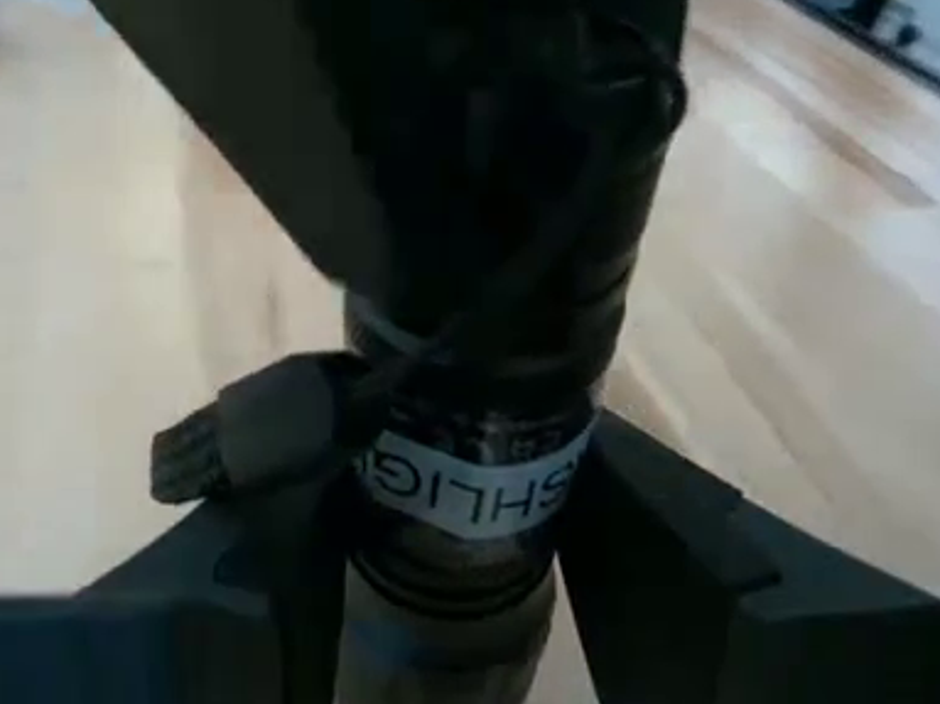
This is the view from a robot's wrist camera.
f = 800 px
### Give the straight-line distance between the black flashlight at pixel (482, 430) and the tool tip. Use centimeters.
About 3.8cm.

